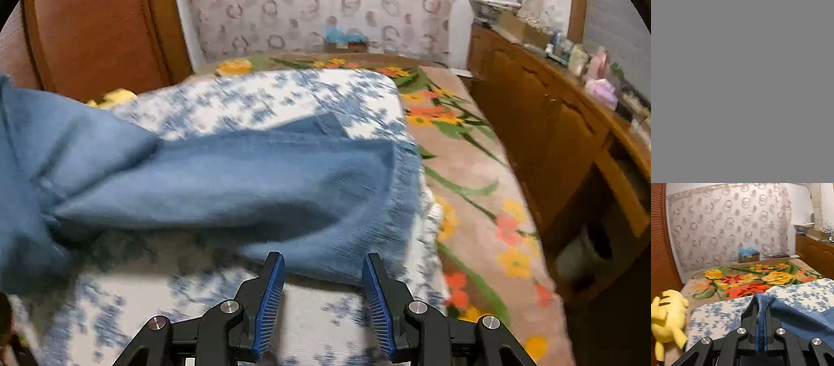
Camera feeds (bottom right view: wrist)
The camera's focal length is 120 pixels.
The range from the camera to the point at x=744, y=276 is 116.0 centimetres.
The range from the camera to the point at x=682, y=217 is 162.0 centimetres.
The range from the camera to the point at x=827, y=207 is 135.2 centimetres.
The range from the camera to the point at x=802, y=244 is 184.5 centimetres.
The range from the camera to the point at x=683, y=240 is 177.6 centimetres.
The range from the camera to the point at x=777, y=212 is 179.0 centimetres.
